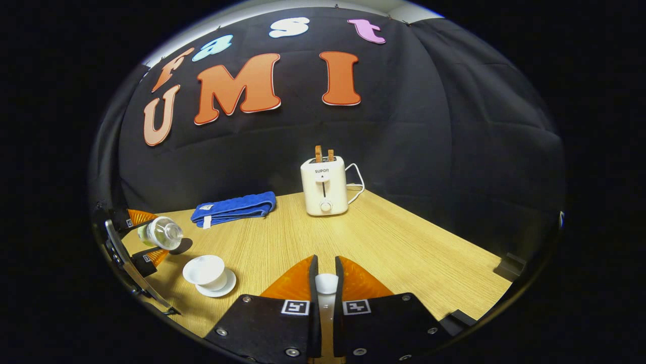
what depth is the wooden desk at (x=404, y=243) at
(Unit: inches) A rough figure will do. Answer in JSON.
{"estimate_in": 11}
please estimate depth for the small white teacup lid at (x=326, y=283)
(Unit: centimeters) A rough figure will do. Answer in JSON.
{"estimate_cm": 10}
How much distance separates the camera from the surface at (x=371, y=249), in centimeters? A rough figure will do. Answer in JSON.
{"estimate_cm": 29}
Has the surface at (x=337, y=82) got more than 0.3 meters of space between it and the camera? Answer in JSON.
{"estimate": true}
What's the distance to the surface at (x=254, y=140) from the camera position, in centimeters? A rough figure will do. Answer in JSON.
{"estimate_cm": 60}
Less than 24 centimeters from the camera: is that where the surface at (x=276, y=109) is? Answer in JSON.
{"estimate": false}
